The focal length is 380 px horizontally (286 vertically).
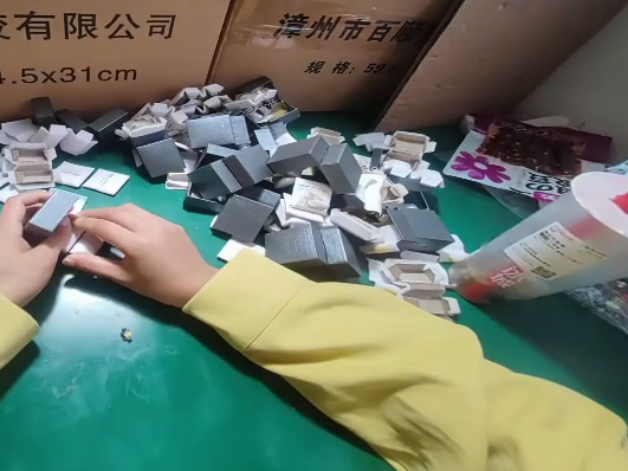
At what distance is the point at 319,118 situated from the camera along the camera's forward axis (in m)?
0.67

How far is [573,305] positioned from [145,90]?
1.783 ft

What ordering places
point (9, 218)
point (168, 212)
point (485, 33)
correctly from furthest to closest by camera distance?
point (485, 33), point (168, 212), point (9, 218)

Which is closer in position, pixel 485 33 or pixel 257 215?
pixel 257 215

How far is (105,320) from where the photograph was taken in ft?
0.99

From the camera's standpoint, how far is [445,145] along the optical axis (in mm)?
682

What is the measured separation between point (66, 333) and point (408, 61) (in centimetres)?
63.2

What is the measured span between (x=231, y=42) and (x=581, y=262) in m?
0.42

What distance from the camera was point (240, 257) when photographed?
0.34m

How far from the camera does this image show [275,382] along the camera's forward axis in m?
0.34

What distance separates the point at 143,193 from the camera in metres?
0.39

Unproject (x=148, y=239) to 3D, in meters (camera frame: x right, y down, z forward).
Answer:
(-0.122, 0.010, 0.280)

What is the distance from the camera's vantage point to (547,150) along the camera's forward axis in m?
0.69

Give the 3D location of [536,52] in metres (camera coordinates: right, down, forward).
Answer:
(0.328, -0.371, 0.662)

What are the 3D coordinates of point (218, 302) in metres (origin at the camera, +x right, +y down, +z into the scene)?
(-0.071, 0.068, 0.303)

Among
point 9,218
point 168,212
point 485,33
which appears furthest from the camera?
point 485,33

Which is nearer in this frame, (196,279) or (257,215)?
(196,279)

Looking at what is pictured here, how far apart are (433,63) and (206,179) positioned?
0.39 meters

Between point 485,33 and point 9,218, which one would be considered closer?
point 9,218

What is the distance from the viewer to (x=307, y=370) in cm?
31.1

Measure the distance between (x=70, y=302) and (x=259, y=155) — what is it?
25.8 centimetres

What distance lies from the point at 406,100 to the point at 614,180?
313 millimetres

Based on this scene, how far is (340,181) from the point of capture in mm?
401
